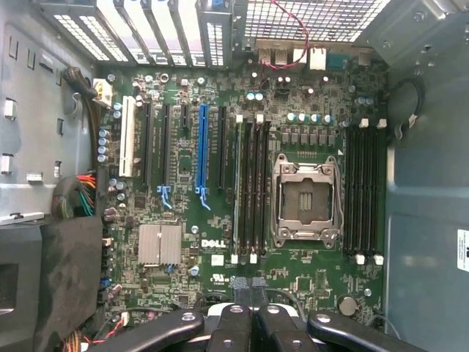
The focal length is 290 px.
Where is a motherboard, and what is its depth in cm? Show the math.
Location: (225, 164)
Endpoints: (108, 187), (352, 191)
Span in pixels = √((352 - 108)² + (191 - 187)²) = 244 px
True span ≈ 27.0 cm
Distance from the camera = focal length · true span / span in pixels = 290 · 27.0 / 244 = 32.1 cm
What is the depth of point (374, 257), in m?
0.312
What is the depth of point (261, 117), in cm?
30.8
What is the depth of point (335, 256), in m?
0.324
